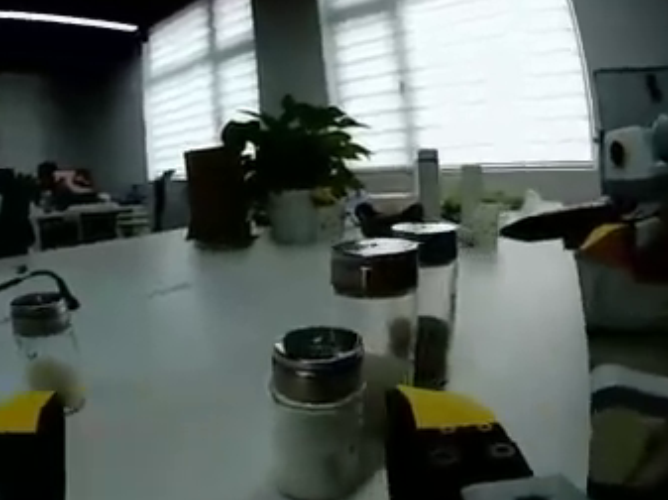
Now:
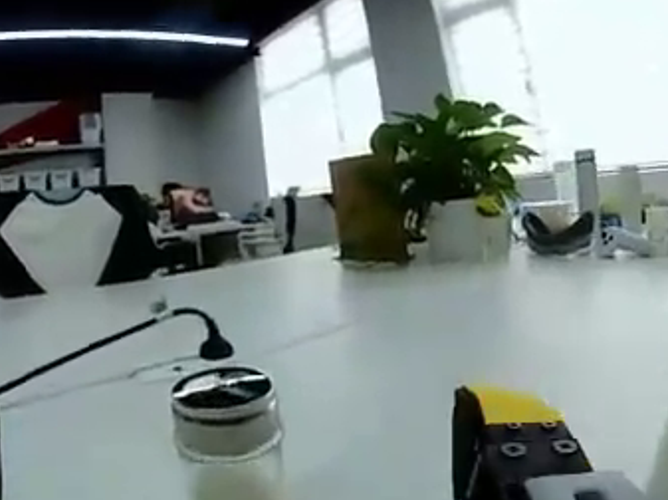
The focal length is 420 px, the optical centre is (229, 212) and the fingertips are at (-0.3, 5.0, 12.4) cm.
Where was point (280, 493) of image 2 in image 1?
[86, 373]
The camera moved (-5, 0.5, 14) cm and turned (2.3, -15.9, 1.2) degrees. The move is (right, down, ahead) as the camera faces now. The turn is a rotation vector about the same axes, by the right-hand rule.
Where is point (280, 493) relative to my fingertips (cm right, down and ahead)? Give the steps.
In image 1: (86, 373)
Lens distortion: too large to triangulate
Depth ≈ 15.7 cm
Right of the camera ≈ 2.3 cm
Down from the camera ≈ 12.6 cm
Offset = (right, down, depth) − fingertips = (2.3, 12.6, 15.7) − (-0.3, 5.0, 12.4) = (2.6, 7.6, 3.3) cm
If I closed now, would that point be between the fingertips? no
